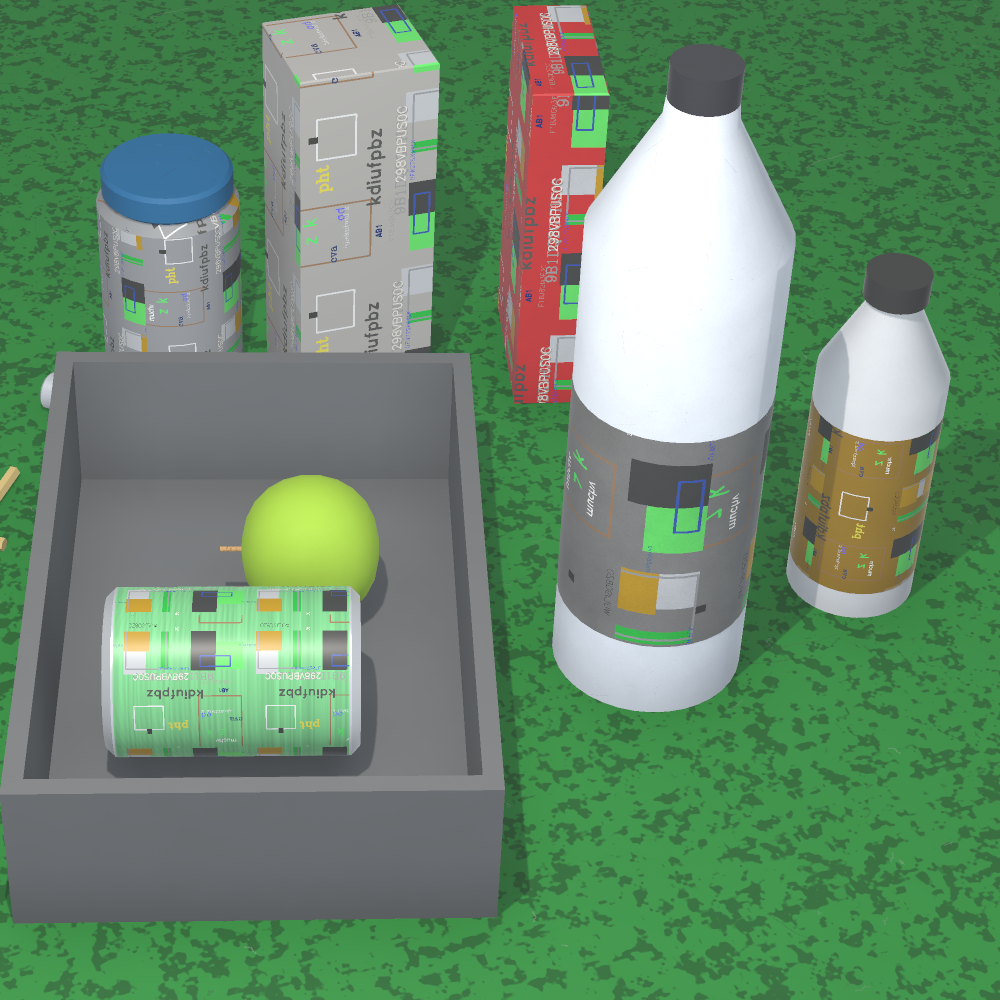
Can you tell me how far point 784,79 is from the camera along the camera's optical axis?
5.429 feet

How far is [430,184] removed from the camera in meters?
1.292

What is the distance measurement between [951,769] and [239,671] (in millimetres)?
324

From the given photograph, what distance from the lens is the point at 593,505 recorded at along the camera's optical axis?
3.729 ft

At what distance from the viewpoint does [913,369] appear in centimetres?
117.2

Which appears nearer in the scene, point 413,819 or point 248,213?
point 413,819

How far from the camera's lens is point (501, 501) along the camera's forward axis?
4.296ft

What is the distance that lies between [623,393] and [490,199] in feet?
1.513

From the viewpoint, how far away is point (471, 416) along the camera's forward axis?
1.239m

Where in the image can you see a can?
[231,671]

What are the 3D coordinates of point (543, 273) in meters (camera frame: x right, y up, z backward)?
(0.022, 0.115, -1.323)

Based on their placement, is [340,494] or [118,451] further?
[118,451]

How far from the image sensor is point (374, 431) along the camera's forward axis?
1.295 m

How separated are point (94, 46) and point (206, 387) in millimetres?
456

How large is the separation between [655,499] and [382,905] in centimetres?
20.7

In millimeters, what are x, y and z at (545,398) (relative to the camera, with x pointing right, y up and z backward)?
(24, 53, -1373)

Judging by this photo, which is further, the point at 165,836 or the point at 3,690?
the point at 3,690

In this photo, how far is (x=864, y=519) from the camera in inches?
47.80
